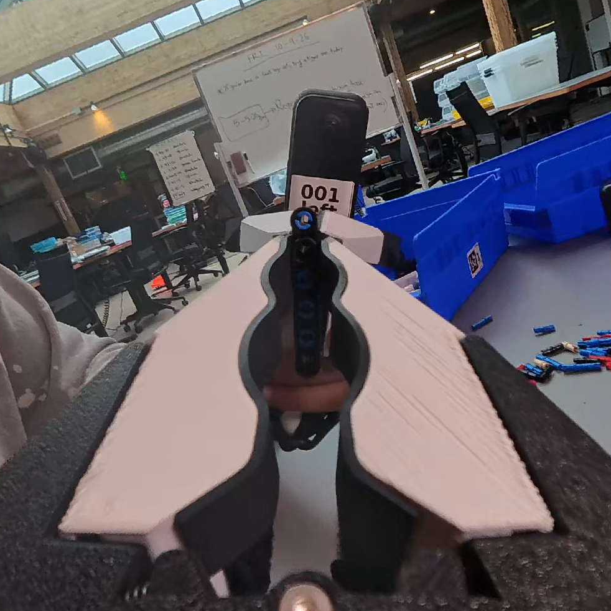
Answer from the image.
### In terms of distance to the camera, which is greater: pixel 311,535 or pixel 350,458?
pixel 311,535

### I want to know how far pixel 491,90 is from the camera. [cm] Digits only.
440.2

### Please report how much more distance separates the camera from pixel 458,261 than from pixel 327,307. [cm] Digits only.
37.8

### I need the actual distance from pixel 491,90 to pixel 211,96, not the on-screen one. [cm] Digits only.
303.3

